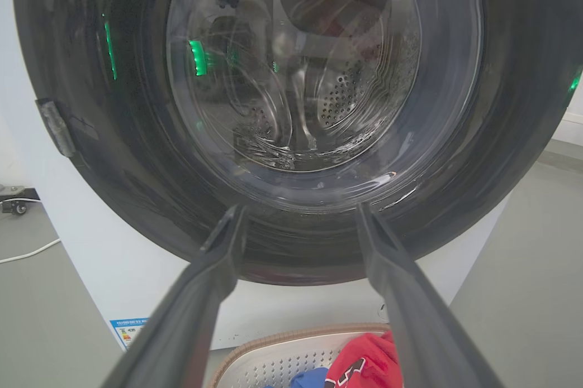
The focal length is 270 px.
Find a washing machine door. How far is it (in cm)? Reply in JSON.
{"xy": [517, 140], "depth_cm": 29.8}
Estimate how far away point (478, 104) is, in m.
0.290
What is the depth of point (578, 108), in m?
1.375
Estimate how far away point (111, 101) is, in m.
0.226
